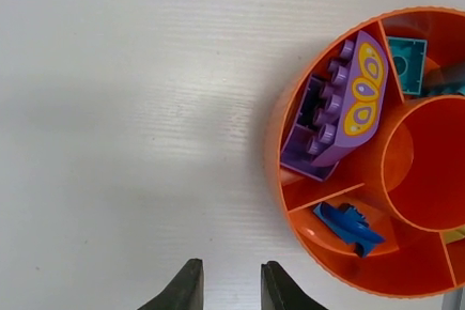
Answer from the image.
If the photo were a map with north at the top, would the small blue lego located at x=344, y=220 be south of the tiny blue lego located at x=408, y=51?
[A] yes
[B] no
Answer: [A] yes
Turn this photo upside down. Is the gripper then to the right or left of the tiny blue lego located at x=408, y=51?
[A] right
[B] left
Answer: [A] right
